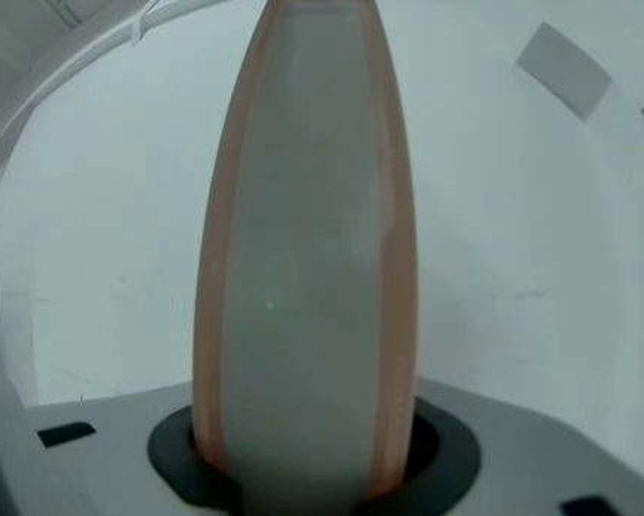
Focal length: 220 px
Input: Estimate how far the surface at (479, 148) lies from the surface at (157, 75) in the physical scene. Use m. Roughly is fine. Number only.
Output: 0.80
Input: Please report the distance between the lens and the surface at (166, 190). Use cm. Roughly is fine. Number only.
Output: 34
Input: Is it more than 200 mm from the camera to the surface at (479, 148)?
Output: yes
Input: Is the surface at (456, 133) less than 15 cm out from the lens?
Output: no
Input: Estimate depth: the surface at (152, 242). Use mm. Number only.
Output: 320
